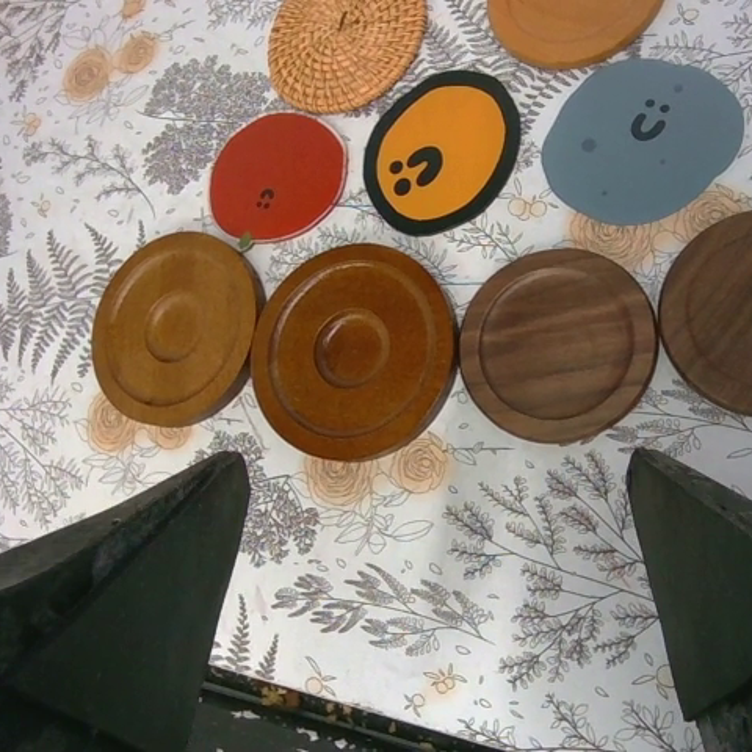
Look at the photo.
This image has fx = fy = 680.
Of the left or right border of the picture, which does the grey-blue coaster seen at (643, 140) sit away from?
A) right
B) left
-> B) left
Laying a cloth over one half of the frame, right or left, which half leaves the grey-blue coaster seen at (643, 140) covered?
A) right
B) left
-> A) right
